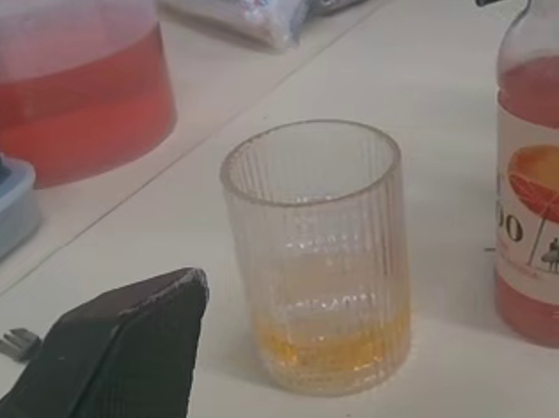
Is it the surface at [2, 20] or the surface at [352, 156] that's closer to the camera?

surface at [352, 156]

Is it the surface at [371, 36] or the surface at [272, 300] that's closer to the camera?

surface at [272, 300]

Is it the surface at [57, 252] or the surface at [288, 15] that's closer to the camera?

surface at [57, 252]

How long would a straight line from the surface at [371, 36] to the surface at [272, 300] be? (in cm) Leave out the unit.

42

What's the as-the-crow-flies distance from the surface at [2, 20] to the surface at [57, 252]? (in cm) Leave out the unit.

14

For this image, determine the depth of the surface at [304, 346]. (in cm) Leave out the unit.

28

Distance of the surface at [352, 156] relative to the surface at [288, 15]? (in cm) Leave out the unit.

37

